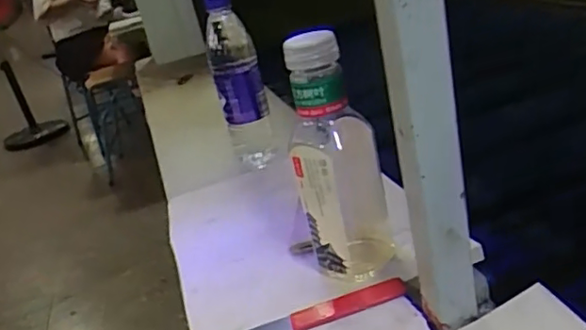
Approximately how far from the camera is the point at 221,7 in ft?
2.454

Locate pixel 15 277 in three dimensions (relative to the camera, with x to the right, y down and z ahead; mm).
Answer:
(-924, 375, 1989)

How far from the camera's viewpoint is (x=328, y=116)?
0.452 metres

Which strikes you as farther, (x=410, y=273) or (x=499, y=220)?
(x=499, y=220)

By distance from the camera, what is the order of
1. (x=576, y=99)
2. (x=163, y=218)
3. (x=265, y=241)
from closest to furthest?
1. (x=265, y=241)
2. (x=576, y=99)
3. (x=163, y=218)

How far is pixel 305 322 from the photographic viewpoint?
0.463m

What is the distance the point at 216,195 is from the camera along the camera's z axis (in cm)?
73.1

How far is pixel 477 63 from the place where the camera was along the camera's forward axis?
3.798ft

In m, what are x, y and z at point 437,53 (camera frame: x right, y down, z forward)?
(0.081, -0.063, 0.331)

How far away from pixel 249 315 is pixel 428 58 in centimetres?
26.8

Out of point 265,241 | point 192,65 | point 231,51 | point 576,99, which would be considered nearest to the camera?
point 265,241

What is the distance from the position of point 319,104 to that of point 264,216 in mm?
226

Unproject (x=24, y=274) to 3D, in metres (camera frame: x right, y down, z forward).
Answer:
(-0.888, 0.363, 1.972)

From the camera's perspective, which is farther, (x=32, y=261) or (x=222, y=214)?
(x=32, y=261)

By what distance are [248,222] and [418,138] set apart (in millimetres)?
320

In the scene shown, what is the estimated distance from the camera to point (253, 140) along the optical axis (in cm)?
82.1

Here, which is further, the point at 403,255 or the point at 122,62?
the point at 122,62

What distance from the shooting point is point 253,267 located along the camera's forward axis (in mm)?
558

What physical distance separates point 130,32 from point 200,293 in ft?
6.481

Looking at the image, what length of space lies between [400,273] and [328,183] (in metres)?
0.107

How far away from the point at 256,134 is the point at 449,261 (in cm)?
45.1

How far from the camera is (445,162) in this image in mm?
365

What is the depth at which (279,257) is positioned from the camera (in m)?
0.560
